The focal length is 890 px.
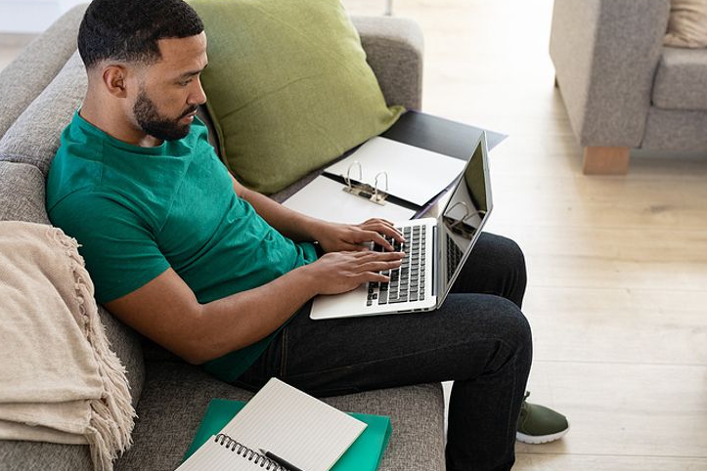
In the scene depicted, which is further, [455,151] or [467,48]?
[467,48]

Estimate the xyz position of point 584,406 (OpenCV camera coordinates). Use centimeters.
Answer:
(53, 39, 204)

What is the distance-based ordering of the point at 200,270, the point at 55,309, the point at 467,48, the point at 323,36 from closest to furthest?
the point at 55,309
the point at 200,270
the point at 323,36
the point at 467,48

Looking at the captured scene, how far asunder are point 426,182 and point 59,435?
1.07m

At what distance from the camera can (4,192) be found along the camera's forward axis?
1.39 metres

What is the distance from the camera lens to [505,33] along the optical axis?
13.2 ft

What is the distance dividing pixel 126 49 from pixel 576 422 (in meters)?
1.26

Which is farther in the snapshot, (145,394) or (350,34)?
(350,34)

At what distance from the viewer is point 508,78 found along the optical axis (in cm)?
359

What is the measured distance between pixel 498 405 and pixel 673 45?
1671 millimetres

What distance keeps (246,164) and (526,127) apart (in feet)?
4.92

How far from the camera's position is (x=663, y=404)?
204cm

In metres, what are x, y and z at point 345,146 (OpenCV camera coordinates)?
(-0.02, -0.21, 2.14)

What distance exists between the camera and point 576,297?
238 cm

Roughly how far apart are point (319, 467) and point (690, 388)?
1.12 metres

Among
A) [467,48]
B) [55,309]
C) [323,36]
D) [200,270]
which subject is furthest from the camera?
[467,48]

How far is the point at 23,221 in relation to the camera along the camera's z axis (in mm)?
1352

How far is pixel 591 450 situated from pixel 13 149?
1.31m

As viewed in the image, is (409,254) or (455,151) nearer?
(409,254)

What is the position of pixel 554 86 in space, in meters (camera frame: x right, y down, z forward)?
(0.80, -0.59, 3.52)

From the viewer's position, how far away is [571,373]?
2124 mm

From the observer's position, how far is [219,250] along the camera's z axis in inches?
61.3

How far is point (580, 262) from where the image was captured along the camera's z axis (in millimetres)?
2520
